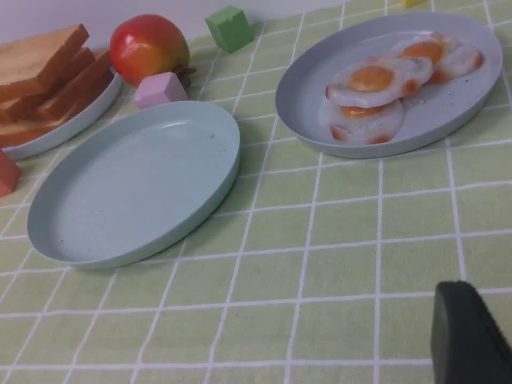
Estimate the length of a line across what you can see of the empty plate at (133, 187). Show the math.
Actual size ≈ 18.3 cm
Opposite edges: (39, 252), (236, 121)
Size in pixels = √((236 - 39)² + (252 - 121)²) = 237 px
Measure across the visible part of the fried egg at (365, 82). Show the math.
Actual size ≈ 8.7 cm
Opposite edges: (325, 91), (433, 69)
Size in pixels = √((433 - 325)² + (91 - 69)²) = 110 px
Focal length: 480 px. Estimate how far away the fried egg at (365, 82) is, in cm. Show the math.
Distance from the camera = focal length × actual size / size in pixels = 480 × 8.7 / 110 = 38.0 cm
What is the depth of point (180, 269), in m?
0.338
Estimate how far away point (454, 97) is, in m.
0.377
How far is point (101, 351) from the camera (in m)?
0.308
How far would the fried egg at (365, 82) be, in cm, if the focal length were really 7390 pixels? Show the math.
Distance from the camera = focal length × actual size / size in pixels = 7390 × 8.7 / 110 = 584.5 cm
